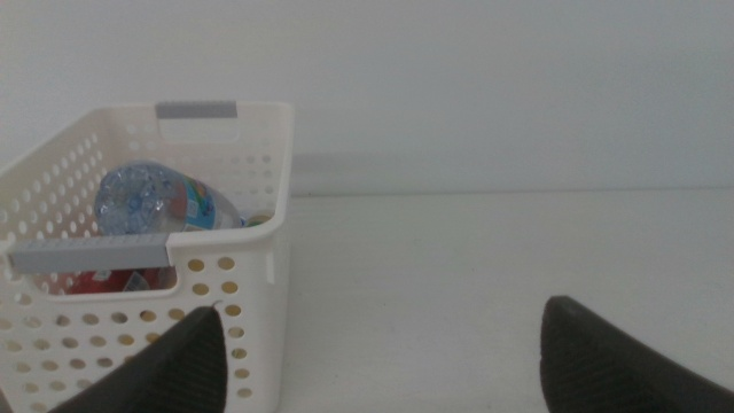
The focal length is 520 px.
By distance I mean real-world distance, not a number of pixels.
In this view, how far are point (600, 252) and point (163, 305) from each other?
17.64 inches

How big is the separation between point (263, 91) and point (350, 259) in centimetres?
22.4

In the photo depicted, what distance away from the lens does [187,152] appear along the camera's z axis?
489 millimetres

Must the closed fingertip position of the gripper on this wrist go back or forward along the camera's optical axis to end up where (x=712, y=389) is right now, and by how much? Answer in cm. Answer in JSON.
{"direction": "back", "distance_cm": 4.1}

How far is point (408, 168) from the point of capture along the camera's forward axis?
0.656m

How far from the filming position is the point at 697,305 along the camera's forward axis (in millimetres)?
470

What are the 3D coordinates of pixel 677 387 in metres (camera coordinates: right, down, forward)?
(0.047, 0.027, 0.078)

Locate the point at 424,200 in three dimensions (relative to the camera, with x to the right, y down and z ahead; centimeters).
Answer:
(7.4, -0.9, 65.9)

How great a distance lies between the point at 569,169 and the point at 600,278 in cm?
20.2

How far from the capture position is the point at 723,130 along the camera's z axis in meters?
0.650

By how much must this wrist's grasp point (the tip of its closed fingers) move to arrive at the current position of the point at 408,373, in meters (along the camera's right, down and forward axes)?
(0.027, 0.093, 0.268)

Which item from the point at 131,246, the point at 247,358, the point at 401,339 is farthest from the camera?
the point at 401,339

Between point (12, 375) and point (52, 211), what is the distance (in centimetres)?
13.7

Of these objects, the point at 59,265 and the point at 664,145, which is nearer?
the point at 59,265

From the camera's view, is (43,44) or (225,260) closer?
(225,260)

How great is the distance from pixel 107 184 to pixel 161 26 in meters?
0.247

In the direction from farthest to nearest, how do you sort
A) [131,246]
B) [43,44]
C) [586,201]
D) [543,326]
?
[586,201] > [43,44] > [131,246] > [543,326]

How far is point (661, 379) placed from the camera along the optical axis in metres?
0.081

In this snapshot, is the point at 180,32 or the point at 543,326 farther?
the point at 180,32

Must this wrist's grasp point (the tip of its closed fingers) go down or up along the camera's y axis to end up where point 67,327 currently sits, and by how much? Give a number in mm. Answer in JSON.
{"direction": "down", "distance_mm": 32}

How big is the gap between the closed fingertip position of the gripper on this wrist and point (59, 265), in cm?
19.9

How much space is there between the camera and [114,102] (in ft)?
1.948

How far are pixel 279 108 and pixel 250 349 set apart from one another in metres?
0.257

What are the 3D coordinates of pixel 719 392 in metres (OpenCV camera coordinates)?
(0.052, 0.028, 0.077)

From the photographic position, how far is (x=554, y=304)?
113 millimetres

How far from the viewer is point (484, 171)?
663 millimetres

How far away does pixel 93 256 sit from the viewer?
247 millimetres
